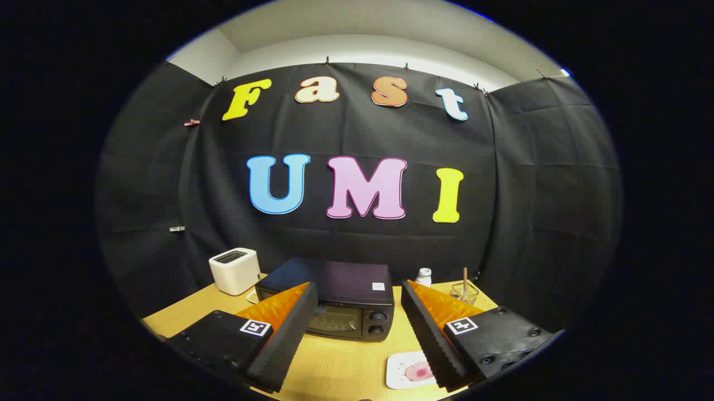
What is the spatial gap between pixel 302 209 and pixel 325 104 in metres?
0.64

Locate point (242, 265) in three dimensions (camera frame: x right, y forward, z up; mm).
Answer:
(-450, 550, -249)

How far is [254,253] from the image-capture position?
65.1 cm

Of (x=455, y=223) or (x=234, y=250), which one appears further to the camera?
(x=455, y=223)

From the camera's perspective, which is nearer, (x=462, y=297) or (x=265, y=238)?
(x=462, y=297)

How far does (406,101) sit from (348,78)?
1.234 ft

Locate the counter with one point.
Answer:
(334,367)

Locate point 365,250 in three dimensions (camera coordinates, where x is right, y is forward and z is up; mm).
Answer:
(15, 841, -230)

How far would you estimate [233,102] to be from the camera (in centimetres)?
75.3

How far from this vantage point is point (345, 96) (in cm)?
80.9

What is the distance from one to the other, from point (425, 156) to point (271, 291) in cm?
90.3

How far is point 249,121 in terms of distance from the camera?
30.49 inches

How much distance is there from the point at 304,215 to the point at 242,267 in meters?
0.40

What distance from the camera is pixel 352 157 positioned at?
82.7cm

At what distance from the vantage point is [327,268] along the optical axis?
0.51 metres

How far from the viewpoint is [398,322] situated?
458 mm

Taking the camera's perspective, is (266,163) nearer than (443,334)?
No

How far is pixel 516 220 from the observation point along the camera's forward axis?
2.664ft
